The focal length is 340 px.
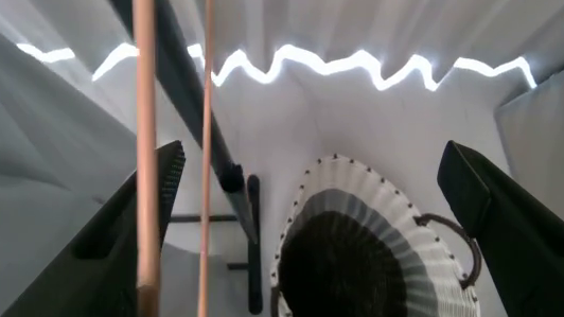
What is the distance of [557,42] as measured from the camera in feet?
3.665

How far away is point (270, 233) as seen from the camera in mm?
1065

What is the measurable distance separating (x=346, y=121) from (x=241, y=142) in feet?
1.223

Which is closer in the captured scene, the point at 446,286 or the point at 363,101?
the point at 446,286

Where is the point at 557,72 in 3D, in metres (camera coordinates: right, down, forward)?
(0.884, -0.276, 1.065)

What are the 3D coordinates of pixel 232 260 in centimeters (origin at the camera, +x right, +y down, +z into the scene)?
(-14.8, 30.6, 102.5)

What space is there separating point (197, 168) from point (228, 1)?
0.509 meters

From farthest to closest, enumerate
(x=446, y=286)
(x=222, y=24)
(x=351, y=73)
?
(x=351, y=73) > (x=222, y=24) > (x=446, y=286)

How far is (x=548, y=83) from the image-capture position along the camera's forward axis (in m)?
1.095

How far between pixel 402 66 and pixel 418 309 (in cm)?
82.6

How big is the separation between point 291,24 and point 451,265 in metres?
0.805

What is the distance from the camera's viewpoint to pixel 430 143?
1197mm

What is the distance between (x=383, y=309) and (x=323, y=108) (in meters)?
0.665

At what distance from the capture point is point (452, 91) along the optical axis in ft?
4.157

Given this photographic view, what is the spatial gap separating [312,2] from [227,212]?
0.664 meters

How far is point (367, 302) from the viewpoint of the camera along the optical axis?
0.984m

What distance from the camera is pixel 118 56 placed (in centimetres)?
118.2

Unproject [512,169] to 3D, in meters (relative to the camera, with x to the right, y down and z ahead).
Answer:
(0.824, 0.038, 1.191)

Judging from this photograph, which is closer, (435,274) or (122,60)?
(435,274)

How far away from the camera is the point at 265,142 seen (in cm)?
115.1

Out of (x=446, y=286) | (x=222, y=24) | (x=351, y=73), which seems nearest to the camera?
(x=446, y=286)

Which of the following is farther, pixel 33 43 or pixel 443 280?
pixel 33 43

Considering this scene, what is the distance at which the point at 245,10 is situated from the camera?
3.198 feet
